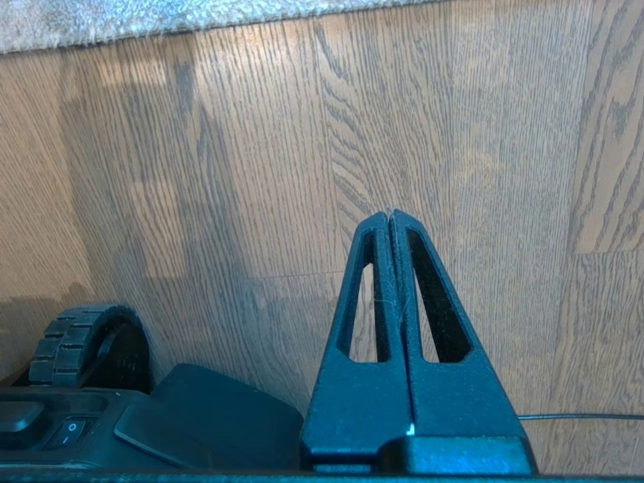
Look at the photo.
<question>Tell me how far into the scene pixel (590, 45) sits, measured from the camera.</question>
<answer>Depth: 37.5 cm.</answer>
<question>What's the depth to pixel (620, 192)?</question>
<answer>It's about 42.4 cm away.</answer>
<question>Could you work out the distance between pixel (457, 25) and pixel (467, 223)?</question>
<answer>That's roughly 19.6 cm.</answer>
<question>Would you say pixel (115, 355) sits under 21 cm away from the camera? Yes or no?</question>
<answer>No</answer>
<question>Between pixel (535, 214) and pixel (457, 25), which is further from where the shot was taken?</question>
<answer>Pixel (535, 214) is deeper.</answer>
